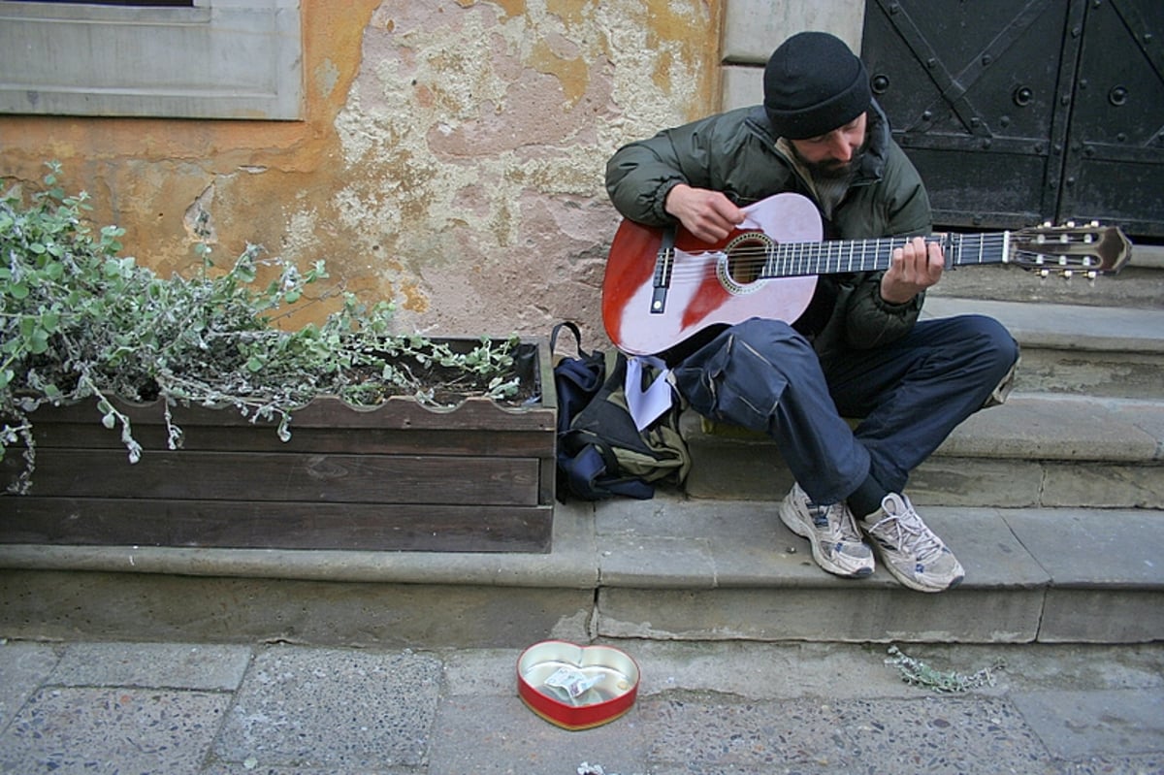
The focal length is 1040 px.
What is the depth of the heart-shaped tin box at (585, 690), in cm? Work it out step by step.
Edge pixels: (516, 685), (639, 685)
Actual size ≈ 28.3 cm
Size in the image = 639 − 516 = 123 px
Depth = focal length × actual size ÷ size in the image = 1040 × 28.3 ÷ 123 = 239.3 cm
